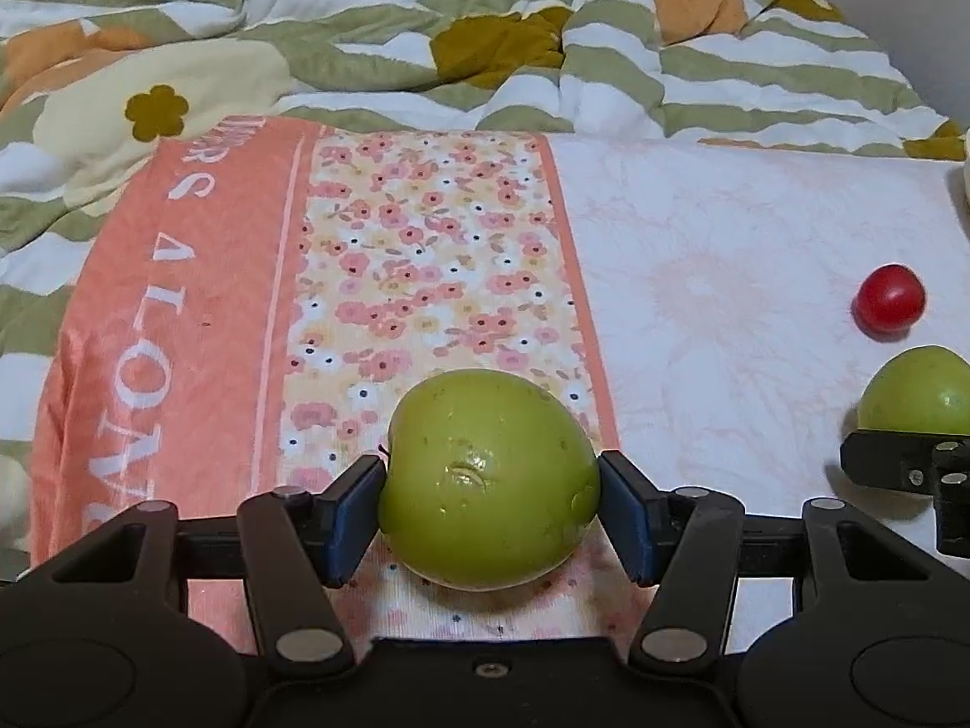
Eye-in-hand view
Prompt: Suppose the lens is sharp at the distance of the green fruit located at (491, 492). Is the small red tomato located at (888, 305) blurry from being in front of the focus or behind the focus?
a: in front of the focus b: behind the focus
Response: b: behind the focus

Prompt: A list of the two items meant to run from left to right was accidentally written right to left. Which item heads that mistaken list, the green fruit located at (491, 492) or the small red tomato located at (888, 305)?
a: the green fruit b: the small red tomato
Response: b: the small red tomato

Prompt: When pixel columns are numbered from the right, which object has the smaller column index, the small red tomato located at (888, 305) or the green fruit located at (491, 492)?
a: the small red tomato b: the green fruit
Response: a: the small red tomato

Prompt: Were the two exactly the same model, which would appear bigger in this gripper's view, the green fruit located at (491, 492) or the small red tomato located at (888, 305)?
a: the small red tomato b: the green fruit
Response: b: the green fruit

